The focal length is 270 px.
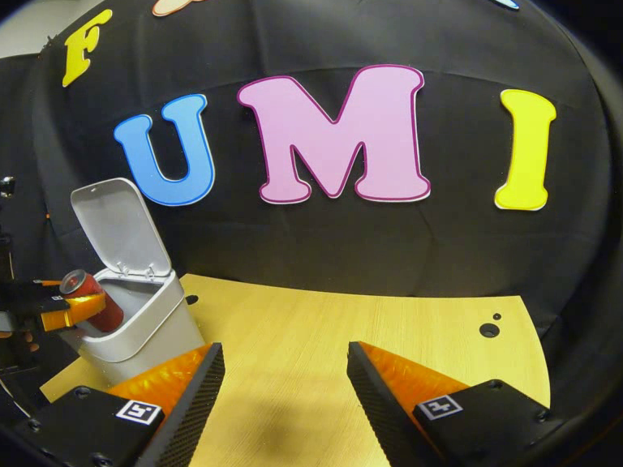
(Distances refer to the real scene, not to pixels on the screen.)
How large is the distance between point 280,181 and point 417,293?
0.499 metres

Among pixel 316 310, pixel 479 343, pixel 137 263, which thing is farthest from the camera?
pixel 316 310

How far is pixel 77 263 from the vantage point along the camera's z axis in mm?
736

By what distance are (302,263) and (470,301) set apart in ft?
1.679

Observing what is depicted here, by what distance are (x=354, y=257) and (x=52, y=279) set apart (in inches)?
43.72

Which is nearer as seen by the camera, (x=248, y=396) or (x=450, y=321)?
(x=248, y=396)

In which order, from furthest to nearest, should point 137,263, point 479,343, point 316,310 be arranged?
point 316,310 → point 479,343 → point 137,263

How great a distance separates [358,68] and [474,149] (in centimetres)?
28.5

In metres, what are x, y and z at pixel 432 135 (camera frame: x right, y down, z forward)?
(0.243, -0.213, 0.438)

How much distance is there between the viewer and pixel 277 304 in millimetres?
714

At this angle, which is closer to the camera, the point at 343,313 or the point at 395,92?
the point at 395,92

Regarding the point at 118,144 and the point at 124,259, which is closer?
the point at 124,259

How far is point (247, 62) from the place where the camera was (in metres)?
0.419

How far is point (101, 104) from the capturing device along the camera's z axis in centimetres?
49.9

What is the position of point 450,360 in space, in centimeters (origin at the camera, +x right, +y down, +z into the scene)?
(32.9, 31.6, 46.4)

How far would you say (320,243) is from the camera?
64.3 centimetres

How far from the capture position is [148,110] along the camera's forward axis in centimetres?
50.8

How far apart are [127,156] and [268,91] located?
0.480m

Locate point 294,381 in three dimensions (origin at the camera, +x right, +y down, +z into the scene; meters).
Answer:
(-0.023, 0.351, 0.465)

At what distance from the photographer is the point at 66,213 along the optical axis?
0.677m

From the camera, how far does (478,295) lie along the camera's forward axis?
626mm

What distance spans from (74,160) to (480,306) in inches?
57.87

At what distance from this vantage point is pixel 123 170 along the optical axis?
24.50 inches
